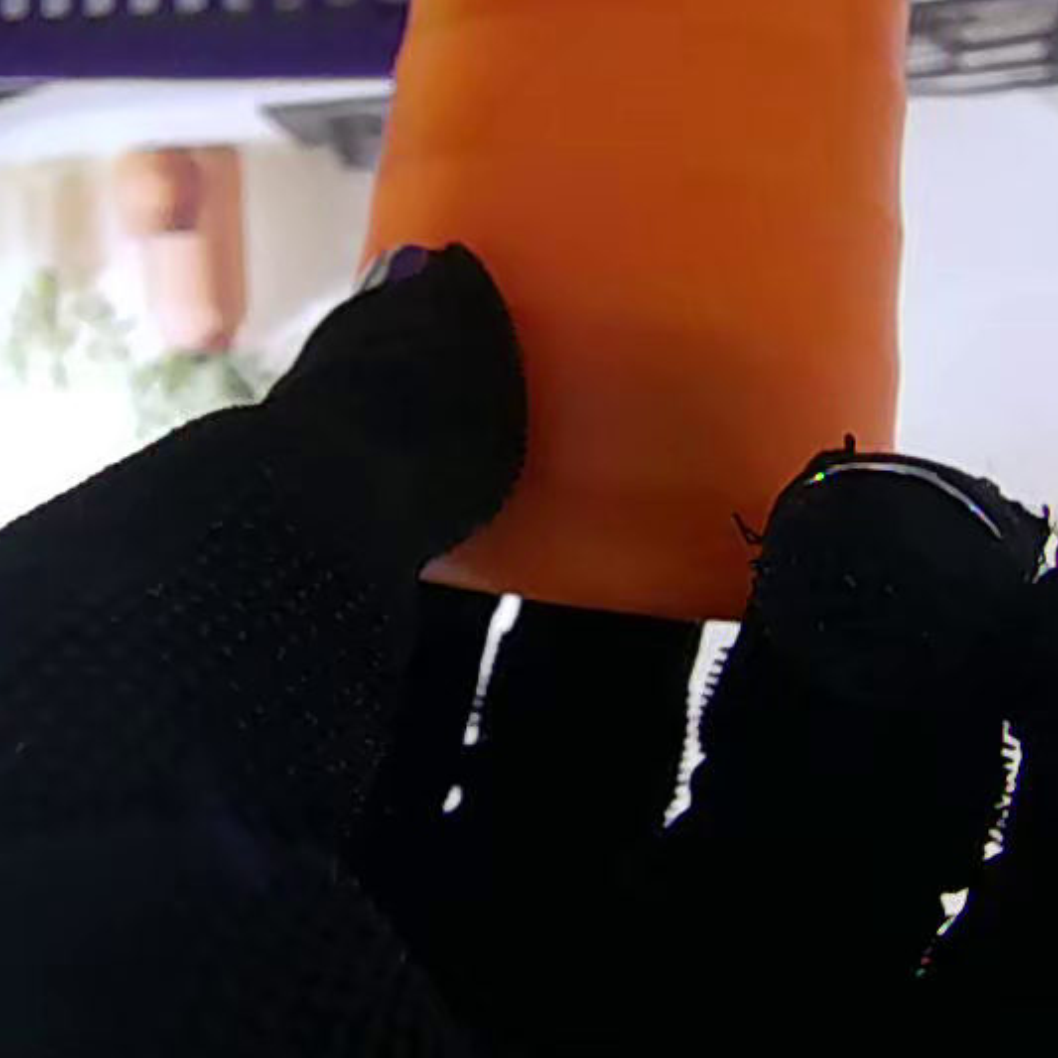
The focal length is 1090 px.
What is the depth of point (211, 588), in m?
0.071
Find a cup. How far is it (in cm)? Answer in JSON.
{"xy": [652, 169], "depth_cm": 11.8}
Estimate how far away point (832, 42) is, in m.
0.124
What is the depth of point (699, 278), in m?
0.117
